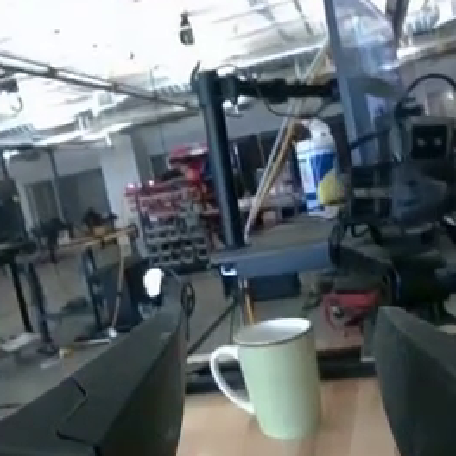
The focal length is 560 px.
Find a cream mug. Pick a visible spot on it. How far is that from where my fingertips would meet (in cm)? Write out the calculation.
Where the fingertips would meet: at (283, 331), depth ≈ 11.0 cm
Cream mug: at (275, 375), depth ≈ 54.1 cm
Ahead = object depth - fingertip depth = 54.1 - 11.0 = 43.1 cm
Right of the fingertips ≈ 3.3 cm
Down from the fingertips ≈ 11.8 cm
Total distance = sqrt(ahead^2 + right^2 + down^2) = sqrt(43.1^2 + 3.3^2 + 11.8^2) = 44.8 cm
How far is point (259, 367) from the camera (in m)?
0.547
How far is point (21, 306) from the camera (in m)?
3.975
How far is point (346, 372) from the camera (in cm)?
62.8
